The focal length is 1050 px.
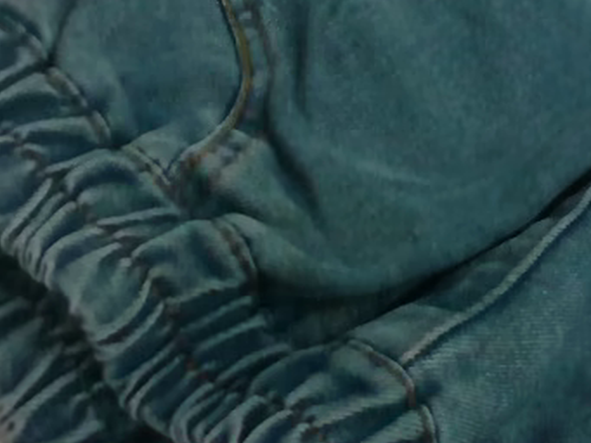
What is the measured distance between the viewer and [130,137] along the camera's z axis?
25.8cm

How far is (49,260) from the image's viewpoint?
0.221m

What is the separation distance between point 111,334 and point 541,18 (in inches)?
8.44

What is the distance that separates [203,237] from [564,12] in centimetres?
19.4

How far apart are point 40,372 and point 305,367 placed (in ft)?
0.192

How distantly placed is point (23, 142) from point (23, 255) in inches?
1.18

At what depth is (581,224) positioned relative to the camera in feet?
0.980

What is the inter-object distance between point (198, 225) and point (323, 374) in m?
0.044

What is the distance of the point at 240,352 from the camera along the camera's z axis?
23.8cm

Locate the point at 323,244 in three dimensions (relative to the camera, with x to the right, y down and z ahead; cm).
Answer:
(0.7, 0.6, 25.8)

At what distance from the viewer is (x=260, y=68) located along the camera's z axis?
29.9 centimetres

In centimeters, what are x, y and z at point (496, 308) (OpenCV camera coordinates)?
(5.1, 2.2, 26.8)

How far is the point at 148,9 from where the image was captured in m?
0.286

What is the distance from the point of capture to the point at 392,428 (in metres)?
0.236

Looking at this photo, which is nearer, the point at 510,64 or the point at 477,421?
the point at 477,421

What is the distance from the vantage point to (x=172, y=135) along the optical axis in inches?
10.41

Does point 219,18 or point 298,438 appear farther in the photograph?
point 219,18

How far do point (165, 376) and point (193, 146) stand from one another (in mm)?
64

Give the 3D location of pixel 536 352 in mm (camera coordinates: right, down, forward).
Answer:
(62, 33, 270)

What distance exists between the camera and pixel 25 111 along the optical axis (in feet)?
0.798
